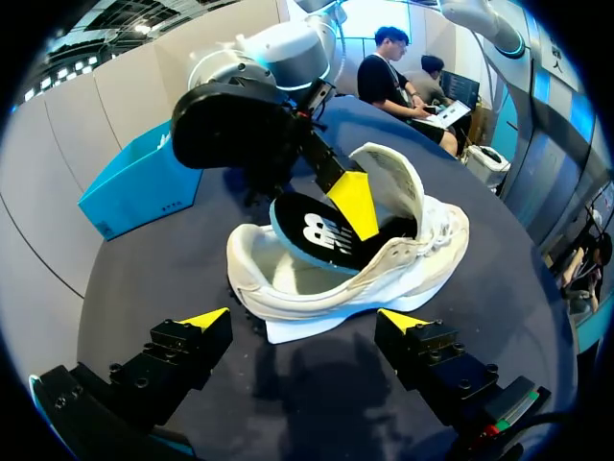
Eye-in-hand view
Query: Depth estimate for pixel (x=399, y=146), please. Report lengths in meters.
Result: Depth: 0.439 m.
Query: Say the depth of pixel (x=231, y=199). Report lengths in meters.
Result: Around 0.359 m.
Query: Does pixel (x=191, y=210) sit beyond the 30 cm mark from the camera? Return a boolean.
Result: true
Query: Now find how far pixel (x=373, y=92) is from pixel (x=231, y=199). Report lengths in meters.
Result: It comes to 1.223 m.
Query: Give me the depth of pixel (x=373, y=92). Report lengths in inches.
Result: 40.0 in.
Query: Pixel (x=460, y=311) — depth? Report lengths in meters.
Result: 0.181 m from the camera.
